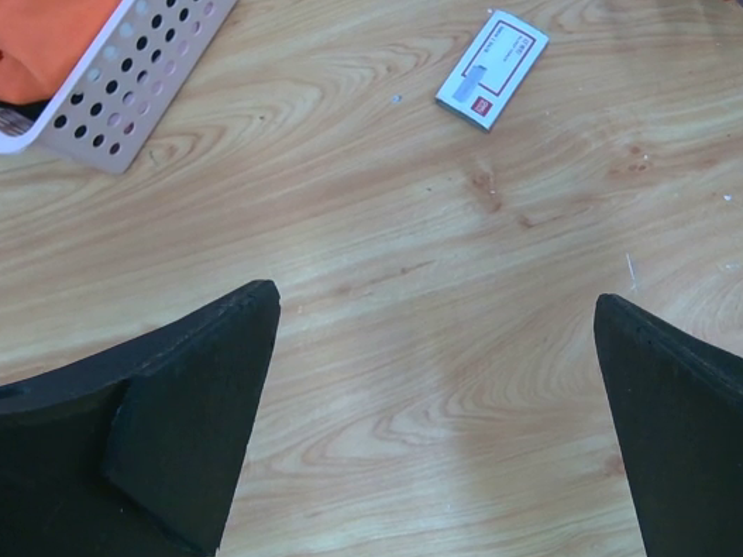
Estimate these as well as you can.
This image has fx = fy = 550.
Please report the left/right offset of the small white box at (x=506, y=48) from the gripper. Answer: Right: 39 mm
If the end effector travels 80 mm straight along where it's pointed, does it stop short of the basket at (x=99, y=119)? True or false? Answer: True
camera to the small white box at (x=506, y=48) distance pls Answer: 331 mm
